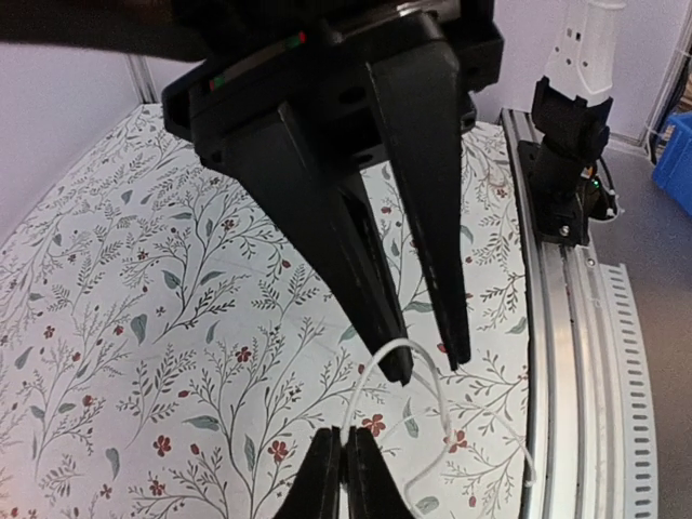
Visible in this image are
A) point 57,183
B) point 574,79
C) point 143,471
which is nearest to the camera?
point 143,471

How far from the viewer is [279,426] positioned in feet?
0.841

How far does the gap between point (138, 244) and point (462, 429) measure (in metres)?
0.383

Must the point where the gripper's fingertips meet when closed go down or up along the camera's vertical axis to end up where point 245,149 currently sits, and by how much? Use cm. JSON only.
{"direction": "up", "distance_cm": 7.8}

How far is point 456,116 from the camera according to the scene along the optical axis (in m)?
0.077

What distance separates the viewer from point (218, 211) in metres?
0.415

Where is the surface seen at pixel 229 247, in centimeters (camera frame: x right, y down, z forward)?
(-11.9, -0.8, 37.7)

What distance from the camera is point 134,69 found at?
0.633 metres

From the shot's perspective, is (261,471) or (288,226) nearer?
(288,226)

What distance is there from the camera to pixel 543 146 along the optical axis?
0.384 metres

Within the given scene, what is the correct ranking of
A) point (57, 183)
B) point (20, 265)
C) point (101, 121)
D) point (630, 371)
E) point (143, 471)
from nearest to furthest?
1. point (143, 471)
2. point (630, 371)
3. point (20, 265)
4. point (57, 183)
5. point (101, 121)

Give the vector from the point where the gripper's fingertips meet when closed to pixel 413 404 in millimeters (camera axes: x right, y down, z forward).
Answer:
(54, 64, 170)

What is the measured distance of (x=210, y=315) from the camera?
32.3 centimetres

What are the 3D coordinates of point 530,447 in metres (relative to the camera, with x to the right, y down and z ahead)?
(0.145, 0.148, 0.233)

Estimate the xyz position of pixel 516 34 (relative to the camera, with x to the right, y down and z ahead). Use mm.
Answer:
(276, -351, 471)

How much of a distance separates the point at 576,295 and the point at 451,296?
309mm

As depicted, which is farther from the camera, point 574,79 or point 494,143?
point 494,143

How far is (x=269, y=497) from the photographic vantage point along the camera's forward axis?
0.220m

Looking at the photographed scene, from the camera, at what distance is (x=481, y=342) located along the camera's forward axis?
0.969ft

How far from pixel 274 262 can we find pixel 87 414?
23.6 cm

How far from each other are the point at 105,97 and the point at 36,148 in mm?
192

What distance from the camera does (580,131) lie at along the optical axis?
307 millimetres

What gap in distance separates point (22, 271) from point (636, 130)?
1007 millimetres

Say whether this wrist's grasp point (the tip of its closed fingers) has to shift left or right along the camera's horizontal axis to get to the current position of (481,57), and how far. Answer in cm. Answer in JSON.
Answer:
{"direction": "right", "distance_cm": 4.0}

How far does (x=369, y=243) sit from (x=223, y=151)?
5.5 centimetres

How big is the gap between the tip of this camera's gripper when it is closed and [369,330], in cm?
3.3

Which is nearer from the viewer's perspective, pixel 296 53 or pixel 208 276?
pixel 296 53
